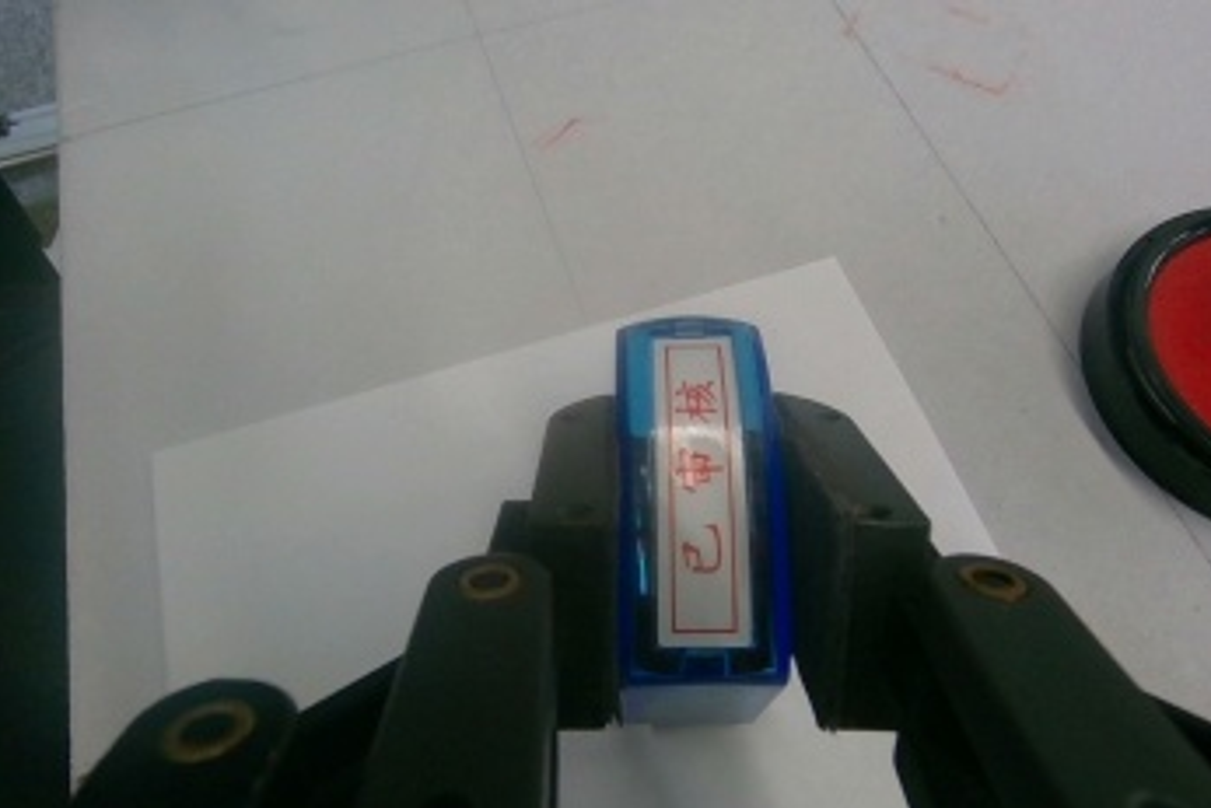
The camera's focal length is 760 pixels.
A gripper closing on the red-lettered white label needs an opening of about one centimetre.
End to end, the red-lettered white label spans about four centimetres.
